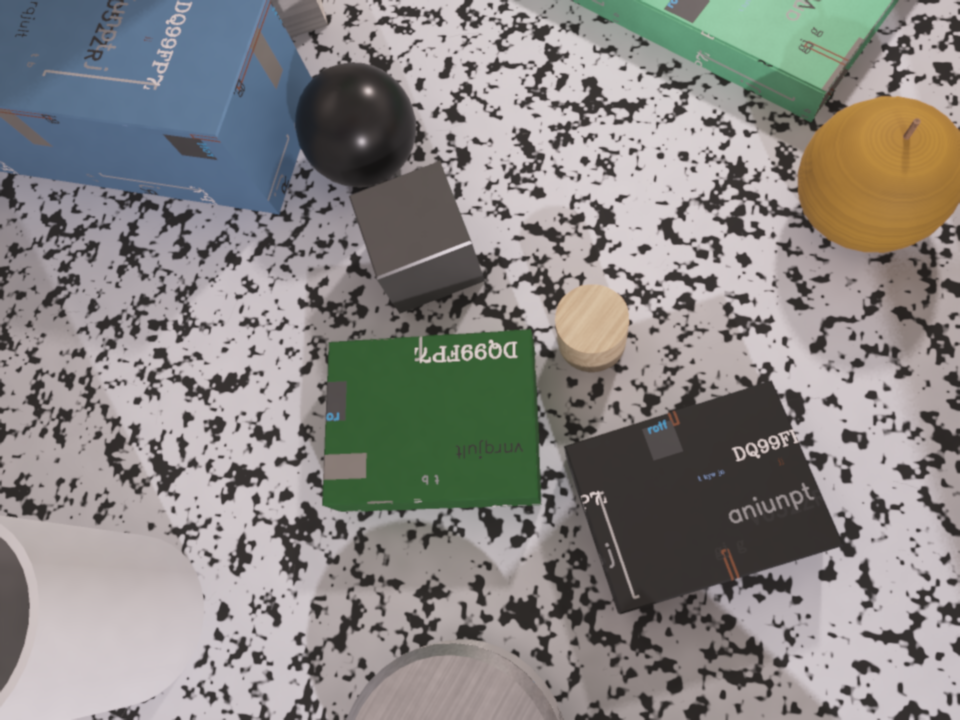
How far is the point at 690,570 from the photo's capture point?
11.41 inches

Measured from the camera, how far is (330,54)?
41.7 cm

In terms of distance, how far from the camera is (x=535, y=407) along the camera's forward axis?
32.7 centimetres

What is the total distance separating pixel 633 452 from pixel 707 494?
3.2 centimetres

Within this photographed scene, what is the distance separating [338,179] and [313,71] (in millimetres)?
92

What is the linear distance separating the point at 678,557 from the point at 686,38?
0.245 metres

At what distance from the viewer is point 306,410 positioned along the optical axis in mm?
359

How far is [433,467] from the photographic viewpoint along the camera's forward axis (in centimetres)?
31.5

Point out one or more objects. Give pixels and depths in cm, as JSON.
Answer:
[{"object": "block", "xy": [416, 238], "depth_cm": 32.9}, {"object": "box", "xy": [699, 497], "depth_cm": 29.7}]

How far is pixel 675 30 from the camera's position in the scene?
1.226ft

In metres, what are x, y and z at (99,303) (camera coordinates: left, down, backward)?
(0.192, -0.029, -0.391)

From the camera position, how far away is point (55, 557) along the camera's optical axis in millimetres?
256

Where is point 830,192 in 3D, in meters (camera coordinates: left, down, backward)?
(-0.141, -0.067, -0.310)

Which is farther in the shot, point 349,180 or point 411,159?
point 411,159

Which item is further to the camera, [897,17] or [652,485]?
[897,17]

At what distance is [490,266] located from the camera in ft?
1.206

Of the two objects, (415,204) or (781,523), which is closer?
(781,523)

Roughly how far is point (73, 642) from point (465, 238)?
0.672ft
